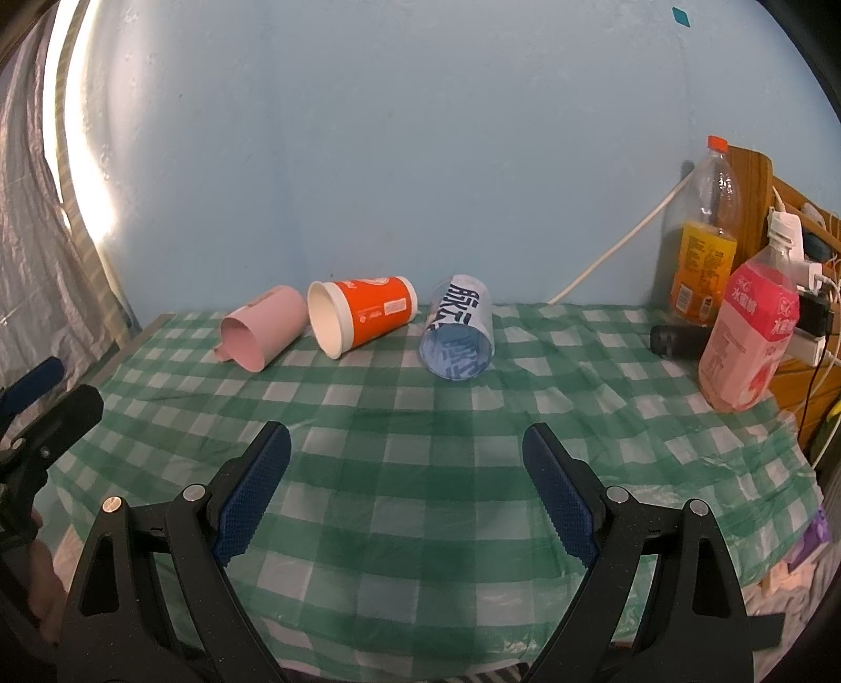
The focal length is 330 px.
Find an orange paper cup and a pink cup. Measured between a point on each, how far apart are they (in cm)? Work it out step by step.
Orange paper cup: pixel (348, 311), depth ~ 32.8 cm
Pink cup: pixel (258, 330), depth ~ 32.3 cm
Offset across the image ~ 10.2 cm
Depth offset = 32.8 - 32.3 = 0.5 cm
Distance = sqrt(offset across the image**2 + depth offset**2) = sqrt(10.2**2 + 0.5**2) = 10.2 cm
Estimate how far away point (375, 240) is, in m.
0.420
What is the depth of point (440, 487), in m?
0.219
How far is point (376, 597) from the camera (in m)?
0.152
